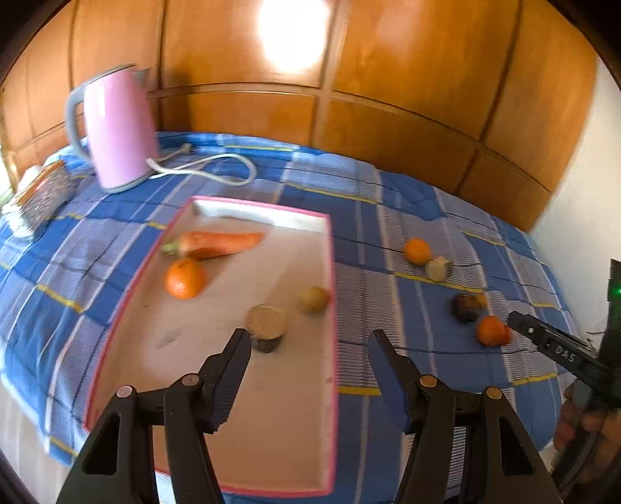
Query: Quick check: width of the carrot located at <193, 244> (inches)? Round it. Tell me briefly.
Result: Measured across, the carrot located at <193, 244> comes to 1 inch.
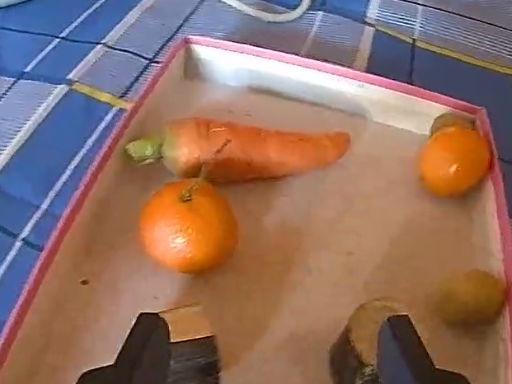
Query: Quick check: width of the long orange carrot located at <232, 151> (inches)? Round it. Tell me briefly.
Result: Measured across, the long orange carrot located at <232, 151> comes to 1 inch.
